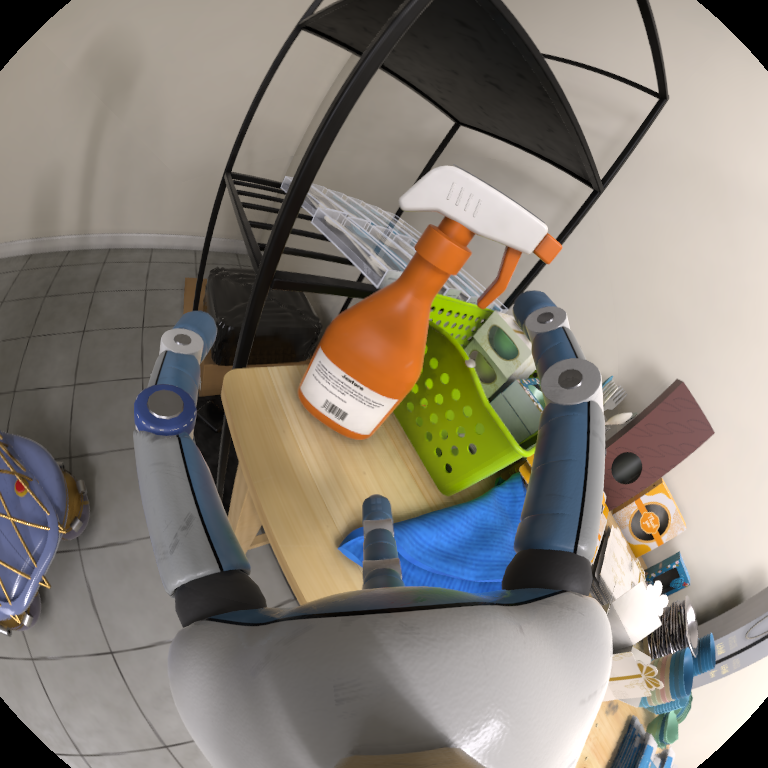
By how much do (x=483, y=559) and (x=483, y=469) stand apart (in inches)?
3.22

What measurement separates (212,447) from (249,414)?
70.4 cm

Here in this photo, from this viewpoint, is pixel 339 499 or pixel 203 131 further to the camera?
pixel 203 131

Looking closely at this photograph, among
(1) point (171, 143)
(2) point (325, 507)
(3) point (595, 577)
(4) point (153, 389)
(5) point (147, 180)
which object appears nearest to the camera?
(4) point (153, 389)

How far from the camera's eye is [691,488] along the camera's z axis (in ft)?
1.093

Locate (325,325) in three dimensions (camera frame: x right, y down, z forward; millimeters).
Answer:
(-240, -240, 1194)

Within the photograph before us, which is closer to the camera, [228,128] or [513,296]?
[513,296]

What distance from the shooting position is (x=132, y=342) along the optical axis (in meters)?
0.932

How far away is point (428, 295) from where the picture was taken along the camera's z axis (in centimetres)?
18.5

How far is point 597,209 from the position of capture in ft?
1.430

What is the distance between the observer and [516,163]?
545mm

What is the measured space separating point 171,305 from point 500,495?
1.546 m

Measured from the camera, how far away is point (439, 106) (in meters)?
0.459

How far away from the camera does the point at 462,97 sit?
349 millimetres

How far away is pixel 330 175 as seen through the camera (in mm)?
1116

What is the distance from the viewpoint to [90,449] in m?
0.609

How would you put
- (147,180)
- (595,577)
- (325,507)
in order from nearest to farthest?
(325,507) → (595,577) → (147,180)

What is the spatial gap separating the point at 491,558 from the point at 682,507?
52.8 cm

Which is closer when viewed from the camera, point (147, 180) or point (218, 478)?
point (218, 478)

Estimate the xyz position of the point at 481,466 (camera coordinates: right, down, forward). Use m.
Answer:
(0.080, 0.068, 0.231)

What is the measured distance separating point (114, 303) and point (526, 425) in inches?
65.10

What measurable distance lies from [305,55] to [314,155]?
1.805 m

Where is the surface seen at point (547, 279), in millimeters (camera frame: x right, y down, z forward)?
(354, -226, 552)
